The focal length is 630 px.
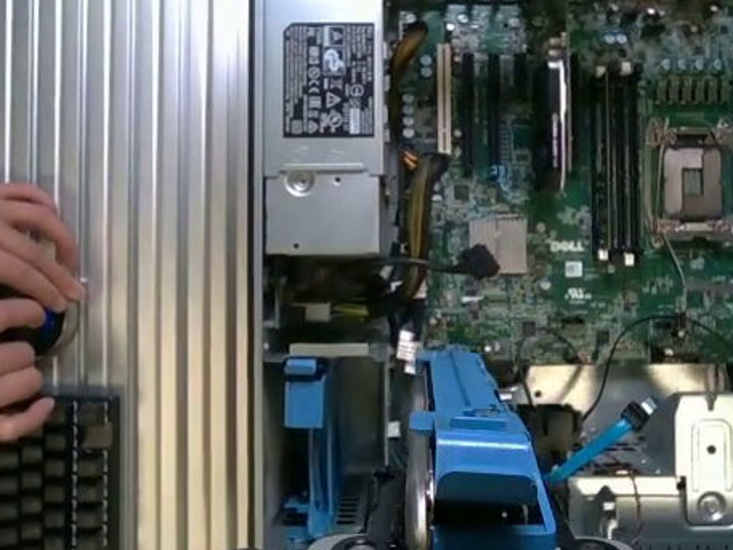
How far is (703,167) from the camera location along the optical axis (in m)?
0.480

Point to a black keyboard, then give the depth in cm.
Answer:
(24, 505), 49.9 cm

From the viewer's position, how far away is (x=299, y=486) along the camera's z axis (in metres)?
0.408

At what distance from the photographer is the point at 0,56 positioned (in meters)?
0.540

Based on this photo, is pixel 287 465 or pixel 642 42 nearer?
pixel 287 465

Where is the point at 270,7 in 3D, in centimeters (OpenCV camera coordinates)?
(-5.4, -15.0, 35.1)

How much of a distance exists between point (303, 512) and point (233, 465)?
154 millimetres

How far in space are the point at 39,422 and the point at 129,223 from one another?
0.554ft

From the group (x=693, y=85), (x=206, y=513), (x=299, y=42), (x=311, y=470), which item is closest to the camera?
(x=299, y=42)

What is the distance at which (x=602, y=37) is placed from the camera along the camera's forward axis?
484 mm

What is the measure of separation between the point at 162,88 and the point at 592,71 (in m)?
0.353

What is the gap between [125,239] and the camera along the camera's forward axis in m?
0.534

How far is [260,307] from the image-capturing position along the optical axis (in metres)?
0.351

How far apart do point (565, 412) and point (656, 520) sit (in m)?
0.091

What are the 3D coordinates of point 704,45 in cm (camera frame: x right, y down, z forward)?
(27.1, -18.4, 48.2)

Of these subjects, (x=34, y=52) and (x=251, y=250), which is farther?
(x=34, y=52)

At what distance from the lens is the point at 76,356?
1.755 ft

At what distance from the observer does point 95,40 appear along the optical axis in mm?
536
